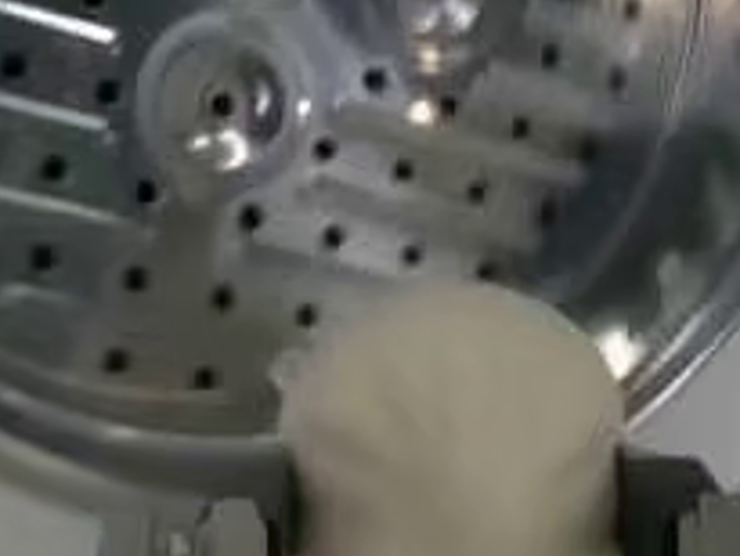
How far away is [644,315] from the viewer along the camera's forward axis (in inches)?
12.32

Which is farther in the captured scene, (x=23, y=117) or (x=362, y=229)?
(x=362, y=229)

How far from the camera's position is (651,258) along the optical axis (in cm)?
33.0

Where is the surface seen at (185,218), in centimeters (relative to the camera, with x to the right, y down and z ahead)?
(-5.0, -1.7, 32.8)

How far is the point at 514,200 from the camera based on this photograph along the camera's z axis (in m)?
0.362

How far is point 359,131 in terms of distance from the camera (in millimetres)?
343

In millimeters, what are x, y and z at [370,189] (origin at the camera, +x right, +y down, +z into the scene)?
(0, -26, 346)

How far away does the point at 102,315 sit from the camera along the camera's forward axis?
0.322 m

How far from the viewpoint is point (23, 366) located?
31.5cm

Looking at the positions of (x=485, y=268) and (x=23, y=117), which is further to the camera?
(x=485, y=268)

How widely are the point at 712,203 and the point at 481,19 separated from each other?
0.088m

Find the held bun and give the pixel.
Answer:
(445, 427)

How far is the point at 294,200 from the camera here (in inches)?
13.32

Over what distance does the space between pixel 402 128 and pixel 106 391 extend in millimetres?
112

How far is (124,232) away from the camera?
1.056 feet

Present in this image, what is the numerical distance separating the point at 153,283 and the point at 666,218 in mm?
146

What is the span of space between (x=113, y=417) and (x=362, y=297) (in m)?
0.078
